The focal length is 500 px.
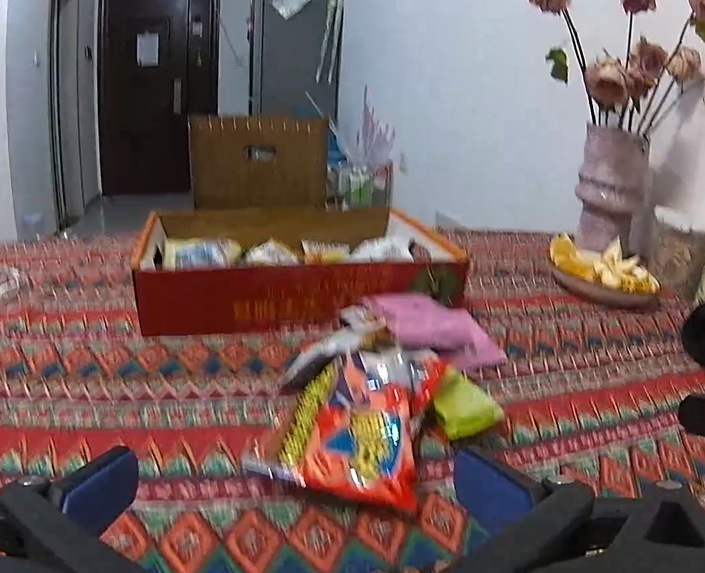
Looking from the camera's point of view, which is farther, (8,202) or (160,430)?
(8,202)

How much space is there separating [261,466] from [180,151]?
4800 millimetres

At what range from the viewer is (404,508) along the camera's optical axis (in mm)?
272

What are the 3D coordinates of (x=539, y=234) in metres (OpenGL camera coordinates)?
(0.372, 0.106, -0.942)

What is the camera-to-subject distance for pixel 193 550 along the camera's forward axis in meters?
0.226

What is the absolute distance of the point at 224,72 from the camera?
14.557 ft

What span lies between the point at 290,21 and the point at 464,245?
2.682 metres

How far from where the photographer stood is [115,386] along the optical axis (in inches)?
14.16

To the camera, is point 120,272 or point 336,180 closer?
point 120,272

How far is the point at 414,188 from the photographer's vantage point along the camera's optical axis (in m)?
2.046

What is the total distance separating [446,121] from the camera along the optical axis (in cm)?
172.4

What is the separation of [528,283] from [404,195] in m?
1.529

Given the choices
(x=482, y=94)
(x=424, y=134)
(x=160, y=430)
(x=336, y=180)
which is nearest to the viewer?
(x=160, y=430)

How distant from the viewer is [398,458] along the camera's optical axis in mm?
282

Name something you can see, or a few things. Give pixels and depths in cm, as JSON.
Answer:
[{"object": "red box", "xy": [302, 295], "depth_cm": 46.6}, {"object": "tabletop", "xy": [35, 392], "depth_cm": 33.5}]

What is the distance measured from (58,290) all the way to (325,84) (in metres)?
2.895

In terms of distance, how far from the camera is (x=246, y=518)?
0.253 meters

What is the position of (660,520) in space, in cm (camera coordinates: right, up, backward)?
(6.2, -4.3, -7.6)
